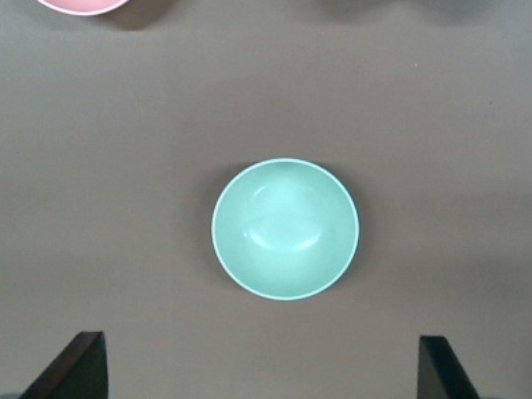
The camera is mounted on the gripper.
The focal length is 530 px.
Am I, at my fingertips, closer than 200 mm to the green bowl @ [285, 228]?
no
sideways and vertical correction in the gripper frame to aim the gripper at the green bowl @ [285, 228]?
left by 2 mm and down by 59 mm
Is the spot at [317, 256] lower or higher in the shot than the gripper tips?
higher
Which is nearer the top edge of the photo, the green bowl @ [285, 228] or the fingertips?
the green bowl @ [285, 228]
